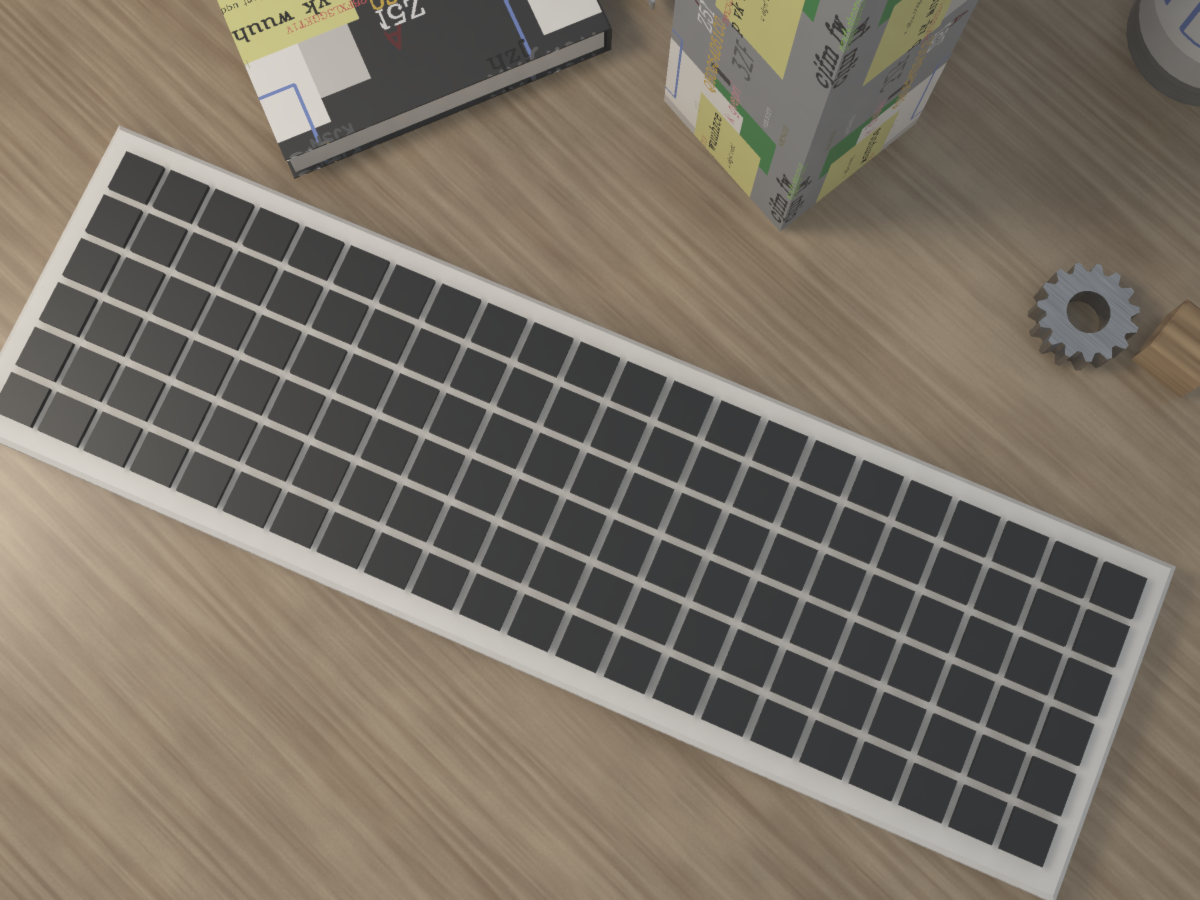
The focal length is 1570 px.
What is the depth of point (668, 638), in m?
0.569
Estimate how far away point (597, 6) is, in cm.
61.2
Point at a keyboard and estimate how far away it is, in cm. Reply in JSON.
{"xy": [584, 509], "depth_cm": 57.5}
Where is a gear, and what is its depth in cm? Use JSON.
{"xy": [1096, 297], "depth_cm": 60.0}
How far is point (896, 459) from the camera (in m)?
0.583
